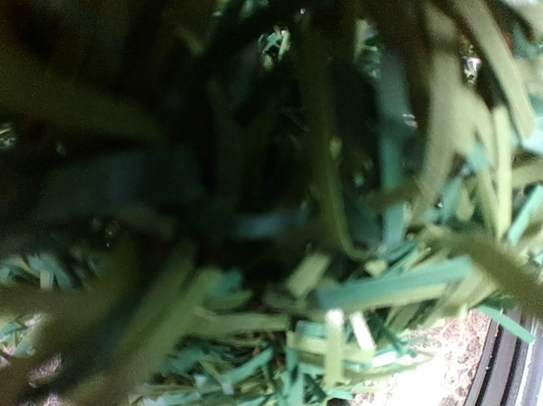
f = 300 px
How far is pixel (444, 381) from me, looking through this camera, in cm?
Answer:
~21 centimetres
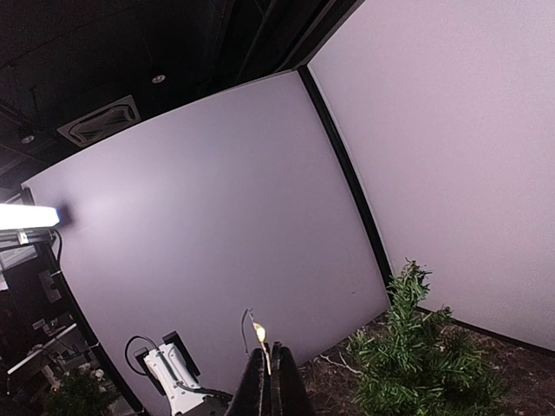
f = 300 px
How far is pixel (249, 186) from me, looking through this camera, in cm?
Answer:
~93 centimetres
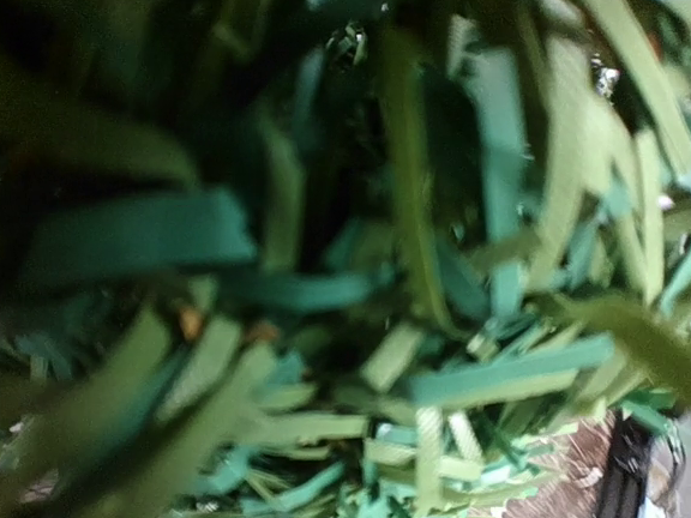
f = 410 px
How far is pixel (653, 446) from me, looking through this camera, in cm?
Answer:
~46 centimetres
